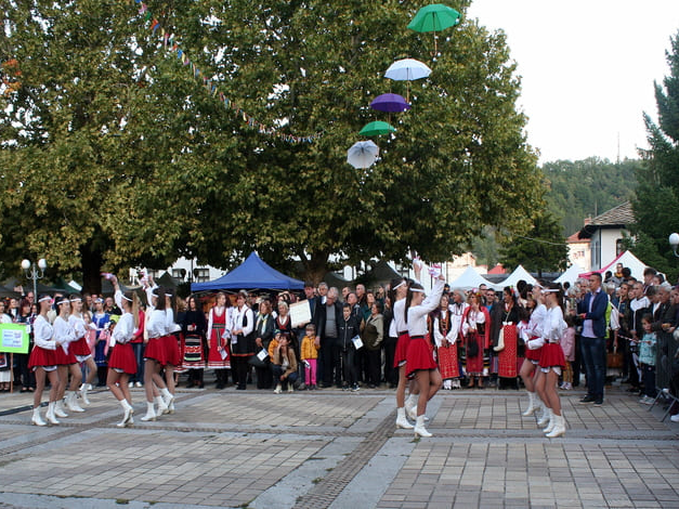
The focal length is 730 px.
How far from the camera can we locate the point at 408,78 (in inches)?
630

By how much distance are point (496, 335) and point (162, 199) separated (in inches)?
515

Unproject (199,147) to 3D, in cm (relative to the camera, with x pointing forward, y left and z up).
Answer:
(2328, 445, 340)

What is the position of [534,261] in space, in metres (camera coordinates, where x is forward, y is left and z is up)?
(58.50, -15.44, -0.56)

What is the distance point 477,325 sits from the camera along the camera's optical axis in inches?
560

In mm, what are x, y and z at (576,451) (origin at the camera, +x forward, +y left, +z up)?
(8018, -2572, -2133)

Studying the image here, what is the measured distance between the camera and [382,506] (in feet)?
19.8

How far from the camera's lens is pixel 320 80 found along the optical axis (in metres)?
22.6

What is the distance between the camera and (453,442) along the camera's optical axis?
8.62 meters

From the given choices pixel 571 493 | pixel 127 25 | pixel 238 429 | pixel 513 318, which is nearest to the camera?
pixel 571 493

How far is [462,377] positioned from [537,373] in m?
5.10

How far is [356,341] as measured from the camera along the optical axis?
14.1m

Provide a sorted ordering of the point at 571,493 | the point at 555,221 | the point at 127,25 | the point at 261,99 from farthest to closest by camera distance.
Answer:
the point at 555,221, the point at 127,25, the point at 261,99, the point at 571,493

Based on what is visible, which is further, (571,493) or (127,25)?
(127,25)

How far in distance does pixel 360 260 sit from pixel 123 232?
809cm

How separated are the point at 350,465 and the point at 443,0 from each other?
66.6 ft

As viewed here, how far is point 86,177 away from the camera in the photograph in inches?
994

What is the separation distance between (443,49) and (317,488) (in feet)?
65.5

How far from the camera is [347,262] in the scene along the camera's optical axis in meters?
25.9

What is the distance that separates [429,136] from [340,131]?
2722 mm

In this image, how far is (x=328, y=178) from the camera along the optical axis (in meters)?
22.4

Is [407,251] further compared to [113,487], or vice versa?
[407,251]
